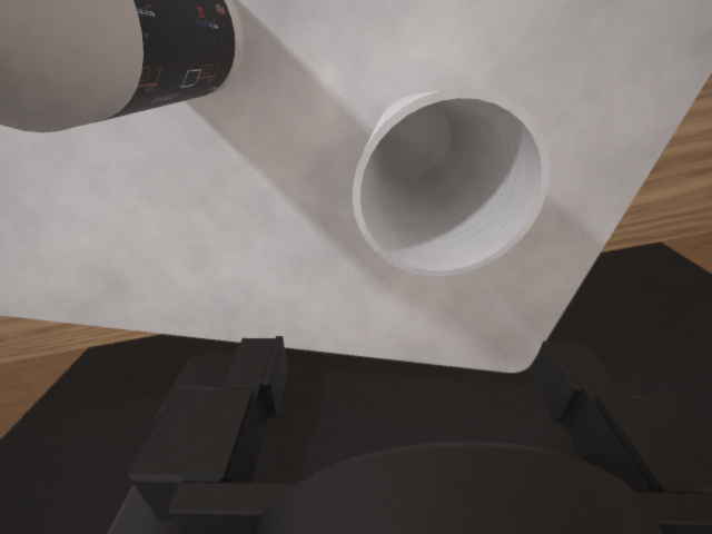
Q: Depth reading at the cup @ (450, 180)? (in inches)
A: roughly 7.9in
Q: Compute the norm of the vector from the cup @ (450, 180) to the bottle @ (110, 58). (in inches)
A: roughly 6.5in
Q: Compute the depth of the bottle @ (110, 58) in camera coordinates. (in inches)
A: roughly 3.8in
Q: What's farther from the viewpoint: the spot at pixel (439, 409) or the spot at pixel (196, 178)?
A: the spot at pixel (439, 409)
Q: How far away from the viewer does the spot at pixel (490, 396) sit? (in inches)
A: roughly 19.8in
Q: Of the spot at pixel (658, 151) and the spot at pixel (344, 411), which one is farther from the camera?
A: the spot at pixel (344, 411)
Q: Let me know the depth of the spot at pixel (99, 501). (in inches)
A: roughly 20.5in
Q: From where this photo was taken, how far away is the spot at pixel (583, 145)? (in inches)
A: roughly 8.6in
